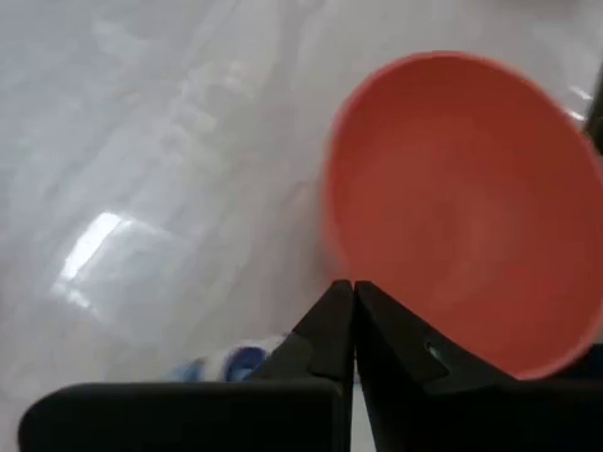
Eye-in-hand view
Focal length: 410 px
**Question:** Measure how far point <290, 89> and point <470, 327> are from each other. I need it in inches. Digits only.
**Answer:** 6.8

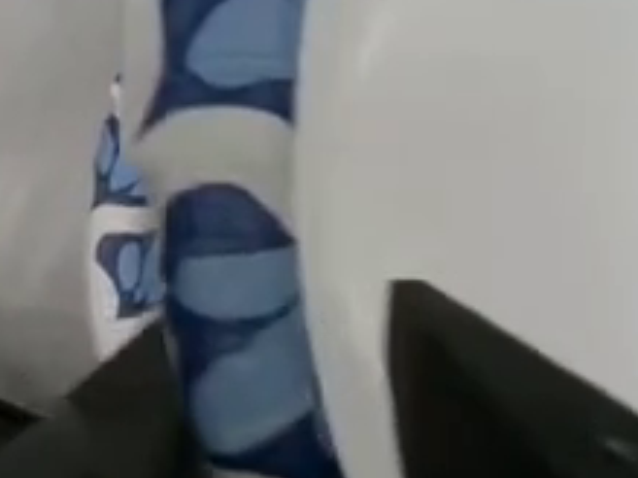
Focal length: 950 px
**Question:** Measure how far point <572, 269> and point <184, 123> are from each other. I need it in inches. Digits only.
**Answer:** 3.9

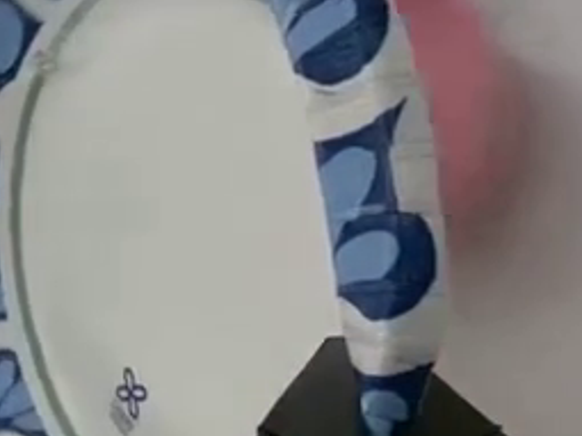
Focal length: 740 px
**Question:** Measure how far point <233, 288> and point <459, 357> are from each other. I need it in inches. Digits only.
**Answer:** 9.1

